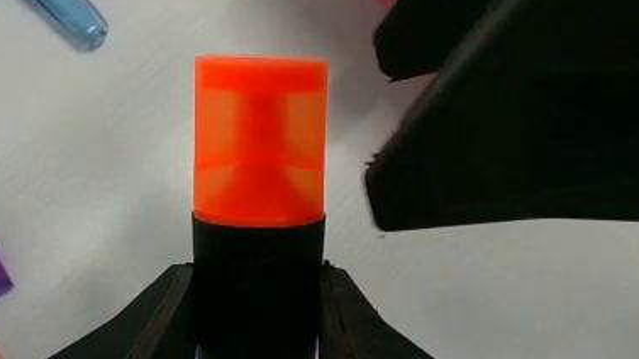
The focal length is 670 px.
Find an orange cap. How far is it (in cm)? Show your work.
Position in the image: (260, 143)
Edge pixels: (258, 226), (261, 58)
Size in the image = sqrt((261 - 258)^2 + (226 - 58)^2) = 168 px
True size: about 3.2 cm
Depth = focal length * true size / size in the image = 670 * 3.2 / 168 = 12.8 cm
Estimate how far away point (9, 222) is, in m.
0.342
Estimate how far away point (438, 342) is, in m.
0.402
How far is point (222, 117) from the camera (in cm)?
12.6
